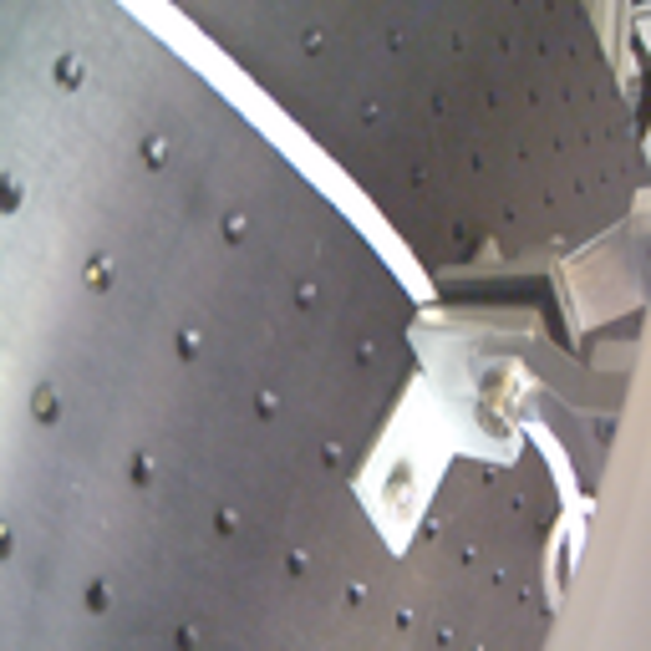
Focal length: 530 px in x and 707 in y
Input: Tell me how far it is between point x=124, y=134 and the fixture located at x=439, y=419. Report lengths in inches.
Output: Roughly 4.5 inches.
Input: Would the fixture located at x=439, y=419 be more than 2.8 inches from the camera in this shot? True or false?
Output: true
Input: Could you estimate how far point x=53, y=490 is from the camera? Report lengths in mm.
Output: It's roughly 104 millimetres from the lens.
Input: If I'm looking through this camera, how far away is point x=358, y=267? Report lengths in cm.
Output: Close to 15.6 centimetres.
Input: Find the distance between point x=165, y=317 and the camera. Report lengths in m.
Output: It's roughly 0.120 metres from the lens.
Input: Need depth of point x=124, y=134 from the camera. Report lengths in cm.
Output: I'd estimate 11.4 centimetres.
